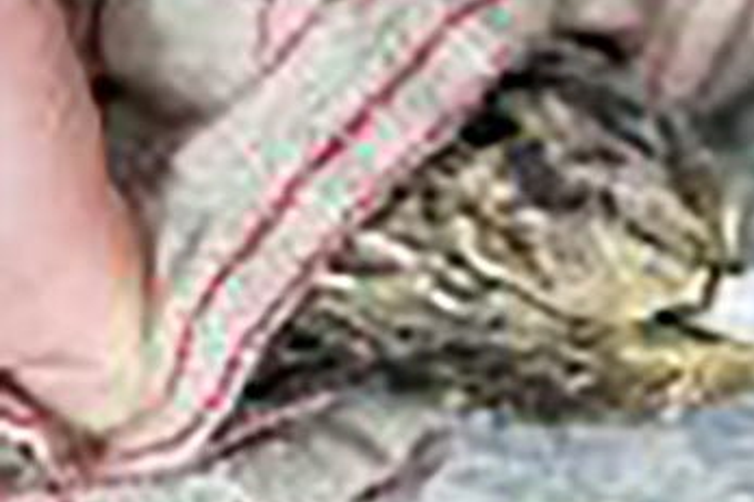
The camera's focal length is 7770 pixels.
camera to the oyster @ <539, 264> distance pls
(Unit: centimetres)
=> approx. 81.2 centimetres
